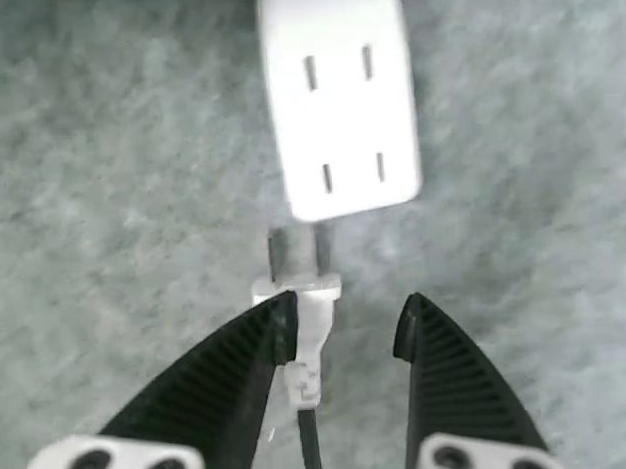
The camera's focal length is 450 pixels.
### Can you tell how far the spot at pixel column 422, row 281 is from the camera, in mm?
131

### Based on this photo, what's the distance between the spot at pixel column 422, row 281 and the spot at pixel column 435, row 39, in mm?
65

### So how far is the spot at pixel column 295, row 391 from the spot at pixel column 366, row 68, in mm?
96

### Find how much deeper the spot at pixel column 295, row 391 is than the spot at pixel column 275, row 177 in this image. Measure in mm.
22

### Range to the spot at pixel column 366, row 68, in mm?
95

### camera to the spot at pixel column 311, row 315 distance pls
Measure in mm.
129

